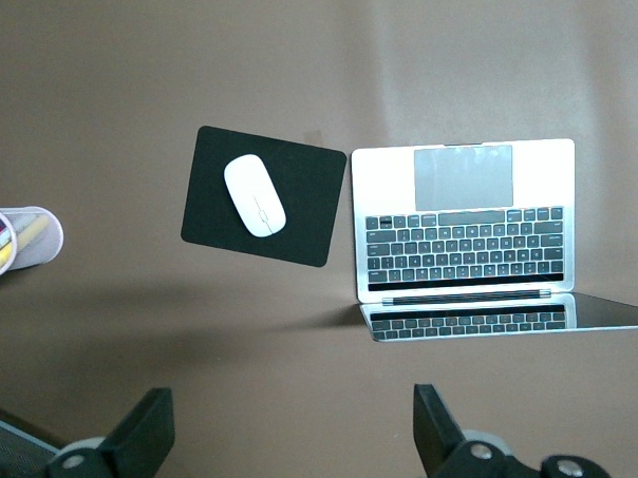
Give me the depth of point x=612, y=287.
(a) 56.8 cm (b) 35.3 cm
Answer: a
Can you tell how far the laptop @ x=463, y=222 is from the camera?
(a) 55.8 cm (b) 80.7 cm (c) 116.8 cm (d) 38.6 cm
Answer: a
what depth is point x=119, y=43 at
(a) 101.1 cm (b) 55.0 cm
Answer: b
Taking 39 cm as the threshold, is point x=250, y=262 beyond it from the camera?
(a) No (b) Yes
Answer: b
